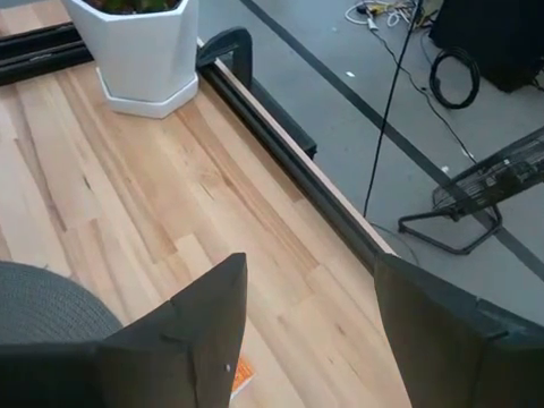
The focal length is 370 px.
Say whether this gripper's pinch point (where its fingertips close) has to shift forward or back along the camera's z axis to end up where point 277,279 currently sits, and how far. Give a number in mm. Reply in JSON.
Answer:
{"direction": "forward", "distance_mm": 262}

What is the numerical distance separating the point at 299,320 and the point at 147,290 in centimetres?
14.8

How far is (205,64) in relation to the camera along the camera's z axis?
1.695ft

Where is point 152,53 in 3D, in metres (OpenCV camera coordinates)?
(-0.130, -0.164, 0.403)

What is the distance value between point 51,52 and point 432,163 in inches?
59.87

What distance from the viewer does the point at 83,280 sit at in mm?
353

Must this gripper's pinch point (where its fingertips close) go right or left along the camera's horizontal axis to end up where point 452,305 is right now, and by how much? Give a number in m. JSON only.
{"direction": "right", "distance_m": 0.023}

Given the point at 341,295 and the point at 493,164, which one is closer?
the point at 341,295

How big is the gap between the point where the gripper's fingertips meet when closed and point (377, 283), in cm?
1.8

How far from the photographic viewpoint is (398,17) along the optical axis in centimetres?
232.9

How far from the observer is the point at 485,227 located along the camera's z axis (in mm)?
1470

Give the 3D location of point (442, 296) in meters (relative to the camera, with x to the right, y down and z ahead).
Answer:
(0.036, 0.019, 0.075)

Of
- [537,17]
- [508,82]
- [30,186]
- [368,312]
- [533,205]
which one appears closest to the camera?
[368,312]

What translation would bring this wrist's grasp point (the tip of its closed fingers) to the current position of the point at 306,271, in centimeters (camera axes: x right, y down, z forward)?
(2.3, 5.0, 26.9)

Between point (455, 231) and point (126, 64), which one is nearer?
point (126, 64)

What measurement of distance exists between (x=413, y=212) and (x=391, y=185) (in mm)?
149

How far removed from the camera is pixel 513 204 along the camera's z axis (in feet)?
5.097

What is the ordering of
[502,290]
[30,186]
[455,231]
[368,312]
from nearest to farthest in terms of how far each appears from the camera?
[368,312]
[30,186]
[502,290]
[455,231]

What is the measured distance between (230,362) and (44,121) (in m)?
0.486

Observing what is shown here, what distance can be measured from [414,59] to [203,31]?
1.206 m

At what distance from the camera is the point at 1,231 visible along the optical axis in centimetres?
37.4

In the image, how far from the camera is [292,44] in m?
2.061

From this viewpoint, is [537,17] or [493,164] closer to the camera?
[493,164]

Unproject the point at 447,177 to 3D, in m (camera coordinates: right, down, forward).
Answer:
(0.771, -0.116, 1.590)

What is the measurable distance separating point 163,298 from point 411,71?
205.2 cm

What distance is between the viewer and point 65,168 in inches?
16.69

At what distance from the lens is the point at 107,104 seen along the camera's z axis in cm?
48.6
